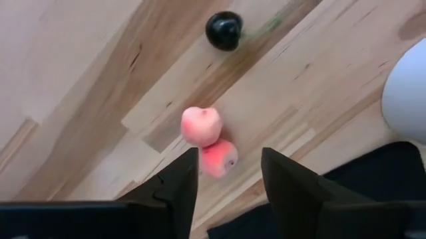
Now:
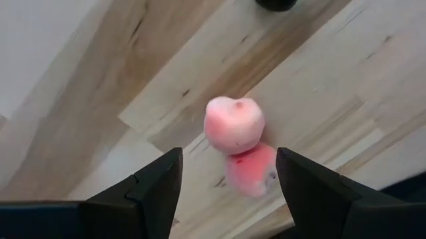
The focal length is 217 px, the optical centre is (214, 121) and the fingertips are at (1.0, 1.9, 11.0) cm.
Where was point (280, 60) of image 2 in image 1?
[235, 80]
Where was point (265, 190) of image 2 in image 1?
[225, 173]
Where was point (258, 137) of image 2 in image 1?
[218, 134]
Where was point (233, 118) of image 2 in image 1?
[200, 121]
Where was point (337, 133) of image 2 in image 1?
[282, 131]
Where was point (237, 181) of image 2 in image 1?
[205, 166]
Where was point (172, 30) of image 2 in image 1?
[159, 61]
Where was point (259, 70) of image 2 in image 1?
[221, 87]
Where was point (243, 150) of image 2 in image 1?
[209, 144]
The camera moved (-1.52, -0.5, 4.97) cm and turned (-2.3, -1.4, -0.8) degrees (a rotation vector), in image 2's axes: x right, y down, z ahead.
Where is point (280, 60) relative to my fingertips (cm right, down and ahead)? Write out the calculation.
In image 1: (235, 80)
Lens distortion: small
Without the rotation = (235, 80) rotated by (2.3, 1.4, 0.8) degrees = (241, 71)
Shift in x = 241 − 280 = -39 px
Pixels from centre = 241 − 214 = 27 px
Depth = (focal length × move right − pixels from centre × move ahead) ÷ shift = (217 × (-1.52) − 27 × 4.97) ÷ (-39) = (-329.84 − 134.19) ÷ (-39) = -464.03 ÷ (-39) = 11.9 cm
Right of the camera = (x − centre x) × depth ÷ focal length = (280 − 214) × 11.9 ÷ 217 = 3.6 cm
Down from the camera = (y − centre y) × depth ÷ focal length = (60 − 121) × 11.9 ÷ 217 = -3.3 cm
Offset = (right, down, depth) − fingertips = (3.6, -3.3, 11.9) − (1.0, 1.9, 11.0) = (2.6, -5.2, 0.9) cm
Between the fingers? no
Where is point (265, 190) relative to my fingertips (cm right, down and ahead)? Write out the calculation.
In image 1: (225, 173)
Lens distortion: small
Without the rotation = (225, 173) rotated by (2.3, 1.4, 0.8) degrees = (230, 164)
Shift in x = 230 − 265 = -35 px
Pixels from centre = 230 − 214 = 16 px
Depth = (focal length × move right − pixels from centre × move ahead) ÷ shift = (217 × (-1.52) − 16 × 4.97) ÷ (-35) = (-329.84 − 79.52) ÷ (-35) = -409.36 ÷ (-35) = 11.7 cm
Right of the camera = (x − centre x) × depth ÷ focal length = (265 − 214) × 11.7 ÷ 217 = 2.7 cm
Down from the camera = (y − centre y) × depth ÷ focal length = (190 − 121) × 11.7 ÷ 217 = 3.7 cm
Offset = (right, down, depth) − fingertips = (2.7, 3.7, 11.7) − (1.0, 1.9, 11.0) = (1.7, 1.8, 0.7) cm
Between the fingers? no
